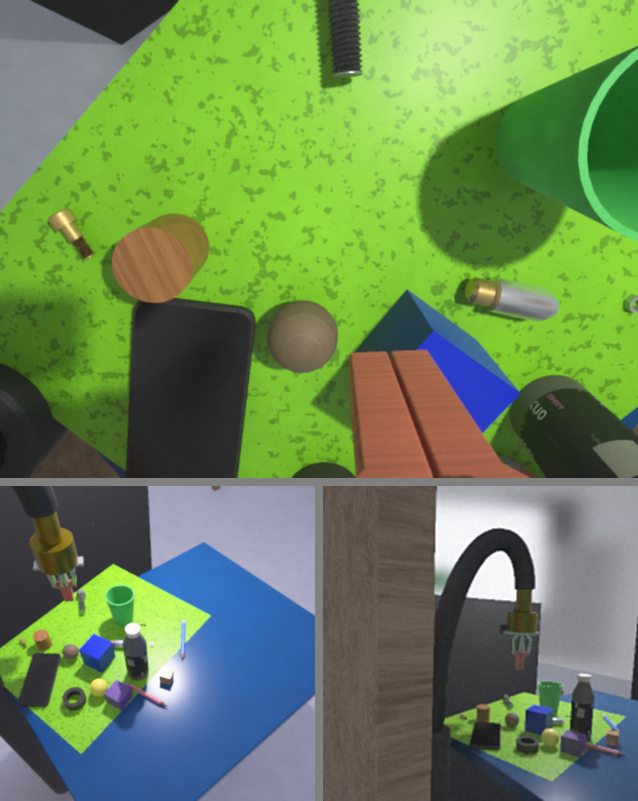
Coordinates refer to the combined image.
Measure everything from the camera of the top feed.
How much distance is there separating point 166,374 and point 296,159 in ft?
0.49

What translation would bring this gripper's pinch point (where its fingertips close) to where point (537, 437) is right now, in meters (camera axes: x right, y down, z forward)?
(0.108, 0.079, 0.139)

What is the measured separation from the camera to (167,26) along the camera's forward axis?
0.22 metres

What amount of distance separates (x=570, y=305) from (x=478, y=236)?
0.07 m

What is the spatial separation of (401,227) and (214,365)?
0.14 metres

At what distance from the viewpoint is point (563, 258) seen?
25.5 cm

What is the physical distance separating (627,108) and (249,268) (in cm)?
20.9

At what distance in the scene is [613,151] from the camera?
0.22 m

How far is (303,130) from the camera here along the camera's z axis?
0.23 m

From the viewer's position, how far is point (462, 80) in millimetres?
230

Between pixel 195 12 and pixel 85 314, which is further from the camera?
pixel 85 314

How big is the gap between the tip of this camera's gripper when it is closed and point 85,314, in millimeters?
217

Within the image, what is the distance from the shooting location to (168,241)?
0.21 meters

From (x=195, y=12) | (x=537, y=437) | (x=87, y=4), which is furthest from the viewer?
(x=87, y=4)

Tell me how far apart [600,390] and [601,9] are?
0.23 meters

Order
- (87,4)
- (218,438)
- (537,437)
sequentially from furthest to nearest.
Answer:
(87,4) > (218,438) > (537,437)

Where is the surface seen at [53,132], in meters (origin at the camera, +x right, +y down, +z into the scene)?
(-0.585, -0.234, 0.944)

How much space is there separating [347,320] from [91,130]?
180 millimetres

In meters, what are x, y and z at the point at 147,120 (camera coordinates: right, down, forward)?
(-0.093, -0.064, 0.231)

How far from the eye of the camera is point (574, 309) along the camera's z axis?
0.861 feet

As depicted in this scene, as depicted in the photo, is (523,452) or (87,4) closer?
(523,452)

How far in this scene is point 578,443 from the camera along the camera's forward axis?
0.22 metres

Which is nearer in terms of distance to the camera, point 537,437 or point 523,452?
point 537,437

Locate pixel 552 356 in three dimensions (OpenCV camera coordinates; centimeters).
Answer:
(14.7, 7.4, 27.0)

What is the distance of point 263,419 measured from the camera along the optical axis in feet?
0.90

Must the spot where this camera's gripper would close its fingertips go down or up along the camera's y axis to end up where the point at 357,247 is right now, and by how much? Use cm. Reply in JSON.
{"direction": "up", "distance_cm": 3.0}

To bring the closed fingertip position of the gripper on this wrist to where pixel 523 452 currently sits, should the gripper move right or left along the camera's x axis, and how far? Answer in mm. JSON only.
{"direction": "right", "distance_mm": 119}
